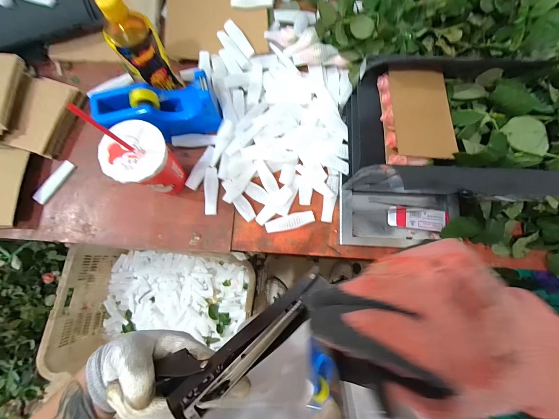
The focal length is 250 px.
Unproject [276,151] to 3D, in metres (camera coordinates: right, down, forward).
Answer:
(-0.006, -0.112, 0.476)

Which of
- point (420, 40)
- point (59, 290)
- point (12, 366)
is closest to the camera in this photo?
point (420, 40)

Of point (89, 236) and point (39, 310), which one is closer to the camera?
point (89, 236)

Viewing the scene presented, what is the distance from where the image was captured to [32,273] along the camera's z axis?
1.171 meters

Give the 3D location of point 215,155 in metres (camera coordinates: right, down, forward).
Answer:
(-0.121, -0.103, 0.475)

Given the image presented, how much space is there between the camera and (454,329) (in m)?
0.107

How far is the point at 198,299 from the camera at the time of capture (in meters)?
1.086

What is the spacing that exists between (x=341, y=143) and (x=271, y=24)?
12.94 inches

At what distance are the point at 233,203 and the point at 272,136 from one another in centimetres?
14.9

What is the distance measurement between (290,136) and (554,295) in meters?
1.437

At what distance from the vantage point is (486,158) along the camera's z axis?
0.274 meters

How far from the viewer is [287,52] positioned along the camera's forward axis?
1.704ft

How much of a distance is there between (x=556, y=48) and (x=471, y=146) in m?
0.169

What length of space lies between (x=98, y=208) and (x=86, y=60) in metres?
0.353

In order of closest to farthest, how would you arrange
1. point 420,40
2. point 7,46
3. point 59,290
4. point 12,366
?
point 420,40 < point 7,46 < point 59,290 < point 12,366

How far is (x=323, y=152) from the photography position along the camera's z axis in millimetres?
468

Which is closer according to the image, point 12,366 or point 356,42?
point 356,42

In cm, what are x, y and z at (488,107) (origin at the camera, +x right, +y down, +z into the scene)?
(29.0, -14.2, 34.8)

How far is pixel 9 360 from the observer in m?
1.124

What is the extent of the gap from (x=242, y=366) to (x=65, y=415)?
0.191 metres

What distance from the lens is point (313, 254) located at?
1.521 ft

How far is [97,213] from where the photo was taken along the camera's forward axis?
0.481 metres

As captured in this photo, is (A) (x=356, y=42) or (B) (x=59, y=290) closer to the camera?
(A) (x=356, y=42)
